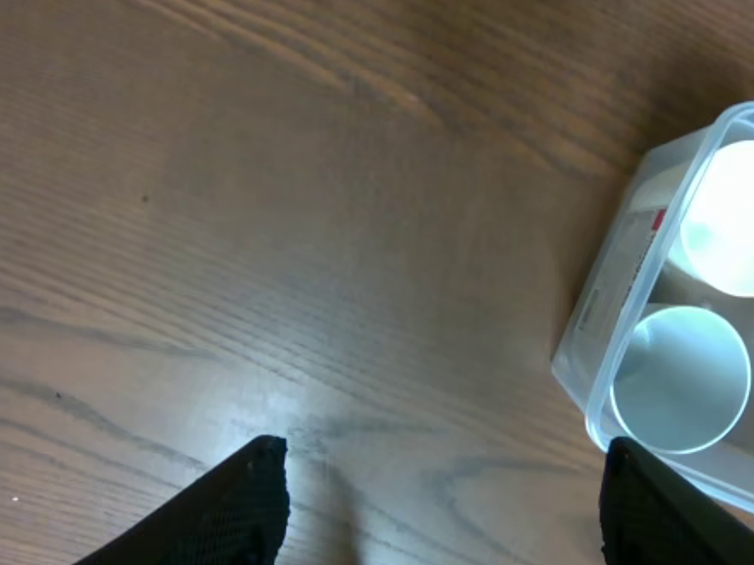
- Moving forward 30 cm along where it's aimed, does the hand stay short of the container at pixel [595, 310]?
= no
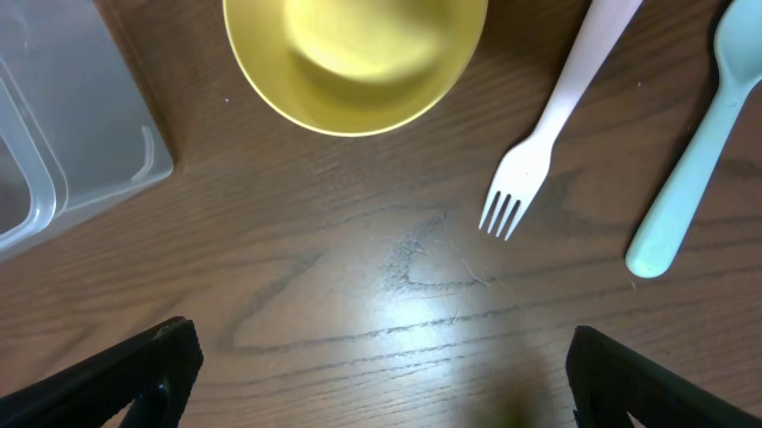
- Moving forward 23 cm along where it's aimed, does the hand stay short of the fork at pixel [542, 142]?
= no
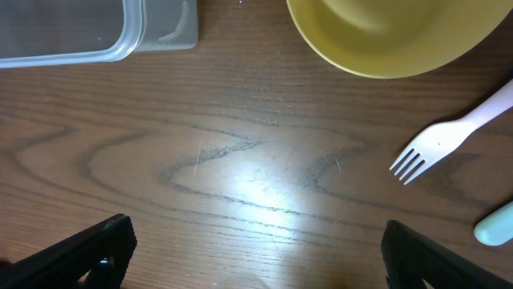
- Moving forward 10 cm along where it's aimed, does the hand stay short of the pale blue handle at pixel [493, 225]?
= no
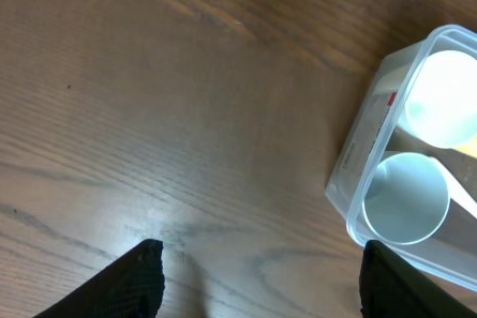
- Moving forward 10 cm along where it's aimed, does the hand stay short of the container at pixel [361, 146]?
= yes
